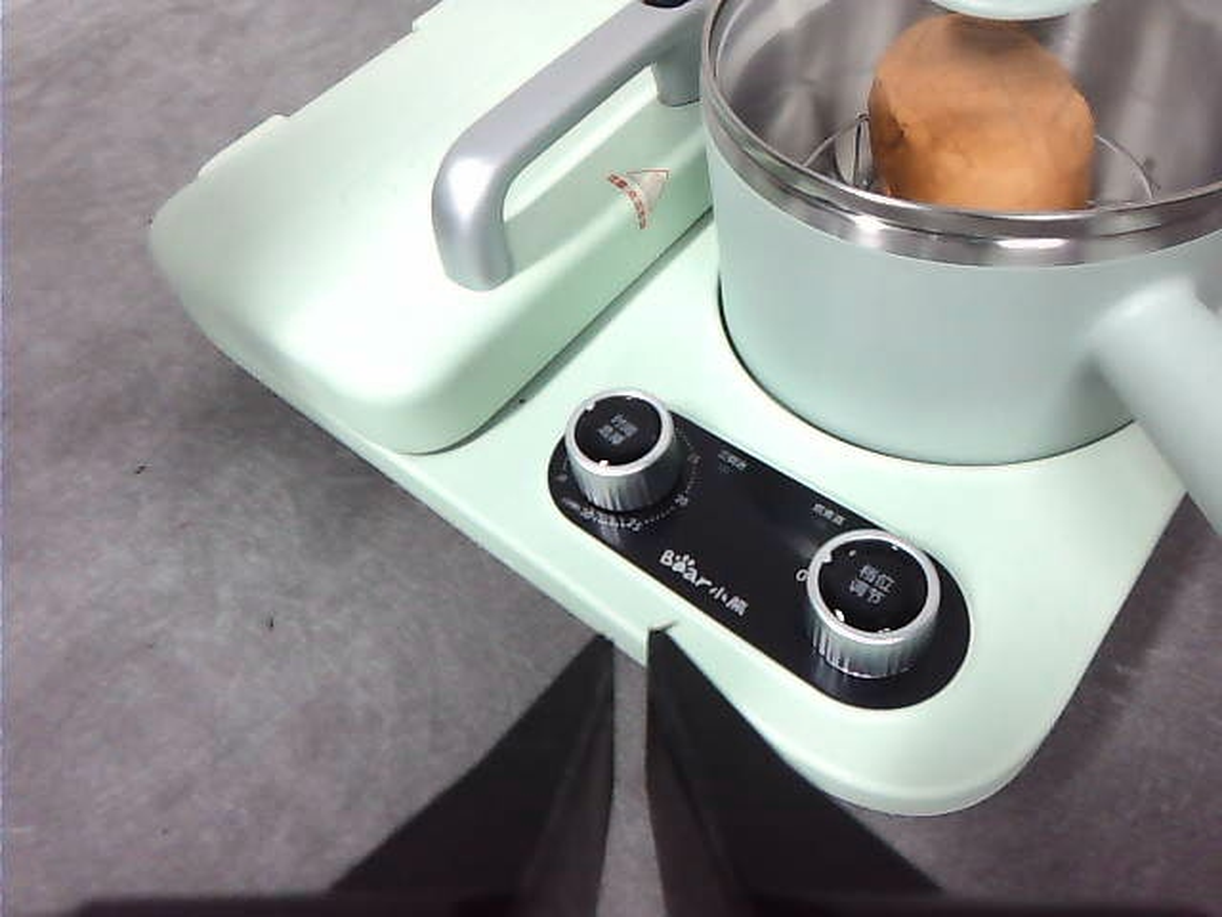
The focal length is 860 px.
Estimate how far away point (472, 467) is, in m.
0.28
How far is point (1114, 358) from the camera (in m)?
0.21
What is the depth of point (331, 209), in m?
0.32
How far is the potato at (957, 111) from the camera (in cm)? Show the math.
Real span ≈ 5.6 cm
Edges: (869, 104), (1094, 122)
Apparent span = √((1094 - 869)² + (122 - 104)²) = 226 px
Distance from the camera = focal length × real span / apparent span = 860 × 5.6 / 226 = 21.3 cm
